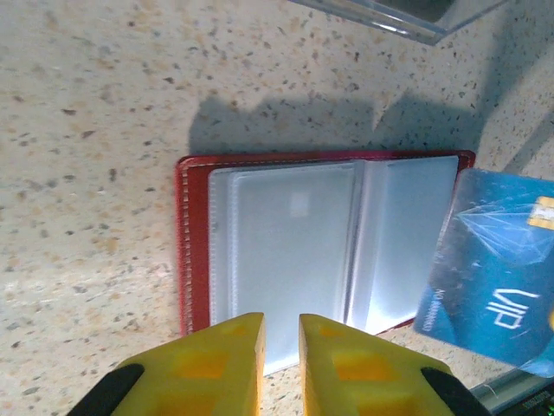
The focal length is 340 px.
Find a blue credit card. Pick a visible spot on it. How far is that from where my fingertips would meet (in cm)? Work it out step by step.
Where the fingertips would meet: at (281, 331), depth ≈ 9.3 cm
Blue credit card: at (487, 303), depth ≈ 13.9 cm
Ahead = object depth - fingertip depth = 13.9 - 9.3 = 4.6 cm
Right of the fingertips ≈ 8.7 cm
Down from the fingertips ≈ 0.6 cm
Straight-line distance = sqrt(ahead^2 + right^2 + down^2) = sqrt(4.6^2 + 8.7^2 + 0.6^2) = 9.9 cm
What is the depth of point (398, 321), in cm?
18.8
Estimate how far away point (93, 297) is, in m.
0.12
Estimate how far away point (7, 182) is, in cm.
9.7
